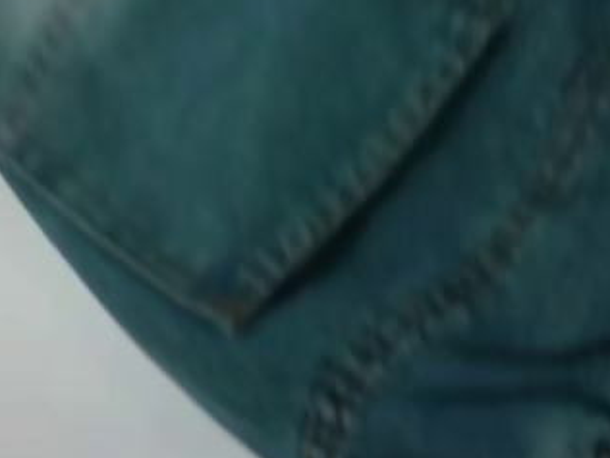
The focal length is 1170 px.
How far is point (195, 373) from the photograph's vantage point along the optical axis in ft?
0.99

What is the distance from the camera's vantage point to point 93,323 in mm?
330

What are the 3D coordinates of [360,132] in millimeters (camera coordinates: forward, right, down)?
(308, 15, -26)

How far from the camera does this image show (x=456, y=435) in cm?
25.9

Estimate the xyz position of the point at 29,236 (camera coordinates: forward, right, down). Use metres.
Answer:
(0.351, -0.082, 0.002)

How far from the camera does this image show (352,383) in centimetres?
27.5

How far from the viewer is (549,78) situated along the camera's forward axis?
287 millimetres

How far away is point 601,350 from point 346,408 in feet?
0.20

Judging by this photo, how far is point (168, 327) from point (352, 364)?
0.06 metres

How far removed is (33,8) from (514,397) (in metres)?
0.21

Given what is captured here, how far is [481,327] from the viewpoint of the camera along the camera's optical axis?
27.0 centimetres

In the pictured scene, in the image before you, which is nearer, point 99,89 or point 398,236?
point 398,236

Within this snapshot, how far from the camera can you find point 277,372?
28.8 cm

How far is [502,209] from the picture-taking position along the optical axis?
0.926 feet

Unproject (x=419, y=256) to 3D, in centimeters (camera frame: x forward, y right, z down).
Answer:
(28.6, 2.8, 0.7)

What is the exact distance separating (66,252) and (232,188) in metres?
0.06

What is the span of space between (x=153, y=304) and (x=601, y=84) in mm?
130

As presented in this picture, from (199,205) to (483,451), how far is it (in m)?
0.11

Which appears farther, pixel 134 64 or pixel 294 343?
pixel 134 64

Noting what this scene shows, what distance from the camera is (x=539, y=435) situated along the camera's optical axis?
251 millimetres
